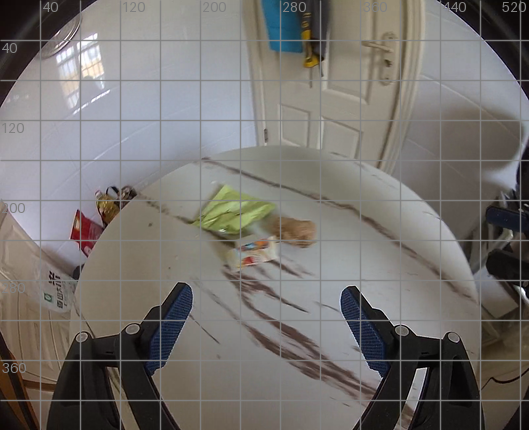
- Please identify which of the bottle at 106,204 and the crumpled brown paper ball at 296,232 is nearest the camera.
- The crumpled brown paper ball is closer to the camera.
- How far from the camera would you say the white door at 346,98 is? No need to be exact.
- The depth is 768 millimetres.
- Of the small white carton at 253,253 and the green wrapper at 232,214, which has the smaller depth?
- That would be the small white carton.
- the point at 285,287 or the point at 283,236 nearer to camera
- The point at 285,287 is the nearer one.
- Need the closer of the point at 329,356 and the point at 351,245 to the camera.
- It looks like the point at 329,356 is nearer.
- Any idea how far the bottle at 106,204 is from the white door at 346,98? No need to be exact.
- Looks like 1352 millimetres.
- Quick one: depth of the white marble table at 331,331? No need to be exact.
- Close to 175 millimetres.
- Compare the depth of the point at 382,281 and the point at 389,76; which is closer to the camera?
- The point at 382,281 is the nearer one.
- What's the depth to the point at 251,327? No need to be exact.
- Approximately 183 millimetres.
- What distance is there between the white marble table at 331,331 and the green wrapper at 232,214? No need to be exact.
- The distance is about 180 millimetres.
